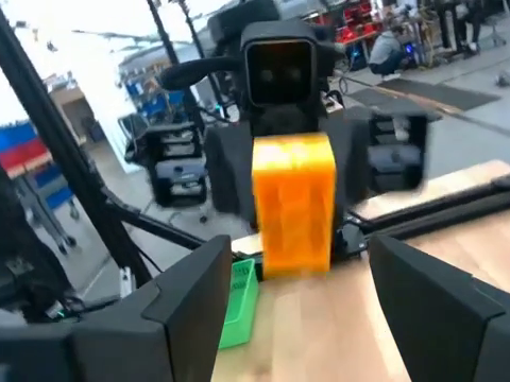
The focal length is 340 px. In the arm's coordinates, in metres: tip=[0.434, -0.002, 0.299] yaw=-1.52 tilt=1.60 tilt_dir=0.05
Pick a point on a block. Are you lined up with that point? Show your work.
Block: at (294, 204)
Going straight down, the gripper lands: below the picture
Gap right in the picture: about 0.000 m
Gap up in the picture: about 0.018 m
Picture right, in the arm's axes = (cos(yaw), sin(yaw)) = (cos(-1.52), sin(-1.52)) = (0.051, -0.999)
Picture up, in the arm's axes = (-sin(yaw), cos(yaw)) = (0.999, 0.051)
Move = gap right * picture right + gap up * picture up = 0.000 * (0.051, -0.999) + 0.018 * (0.999, 0.051) = (0.018, 0.001) m
Goal = tip + move = (0.434, -0.002) + (0.018, 0.001) = (0.452, -0.001) m
Distance to move = sqrt(0.018^2 + 0.001^2) = 0.018 m
Lined up (within 0.02 m)? 0.018 < 0.02, so yes
